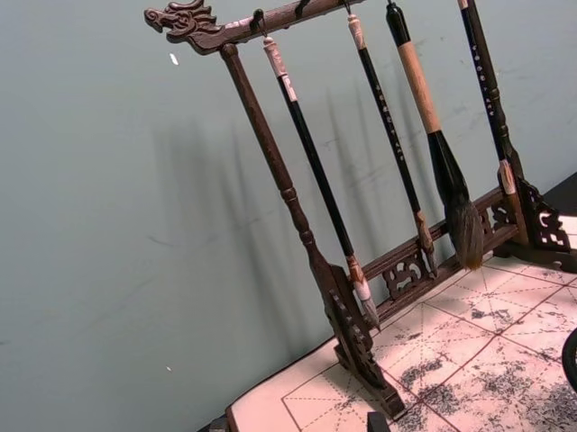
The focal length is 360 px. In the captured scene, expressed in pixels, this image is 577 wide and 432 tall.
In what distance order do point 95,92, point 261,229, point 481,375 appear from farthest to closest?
point 261,229 → point 95,92 → point 481,375

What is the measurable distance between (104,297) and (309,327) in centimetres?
30.2

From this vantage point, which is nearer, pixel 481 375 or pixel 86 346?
pixel 481 375

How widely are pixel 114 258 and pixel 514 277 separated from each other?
0.554 meters

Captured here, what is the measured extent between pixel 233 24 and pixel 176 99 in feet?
0.526

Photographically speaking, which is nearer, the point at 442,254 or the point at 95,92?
the point at 95,92

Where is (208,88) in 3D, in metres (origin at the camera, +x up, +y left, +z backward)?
(0.167, 0.111, -0.483)

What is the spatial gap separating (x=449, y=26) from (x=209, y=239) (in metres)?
0.529

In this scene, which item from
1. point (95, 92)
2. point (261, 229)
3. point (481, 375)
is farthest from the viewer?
point (261, 229)

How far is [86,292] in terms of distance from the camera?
1.500ft

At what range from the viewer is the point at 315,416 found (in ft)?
1.423

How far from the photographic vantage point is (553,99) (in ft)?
2.252

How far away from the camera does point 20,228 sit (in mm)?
428

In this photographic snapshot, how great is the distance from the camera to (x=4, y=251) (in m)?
0.425

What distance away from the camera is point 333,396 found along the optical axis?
1.477 ft

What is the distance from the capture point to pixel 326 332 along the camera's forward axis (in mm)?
572

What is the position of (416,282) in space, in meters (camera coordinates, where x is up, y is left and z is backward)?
(-0.091, -0.160, -0.450)

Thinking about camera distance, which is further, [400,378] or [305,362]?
[305,362]

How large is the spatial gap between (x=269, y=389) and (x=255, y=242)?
0.698 feet

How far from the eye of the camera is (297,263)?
547mm

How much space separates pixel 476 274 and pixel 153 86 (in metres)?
0.537

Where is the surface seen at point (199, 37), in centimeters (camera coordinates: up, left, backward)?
(16.9, 8.8, -34.3)

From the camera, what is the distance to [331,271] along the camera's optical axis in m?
0.384
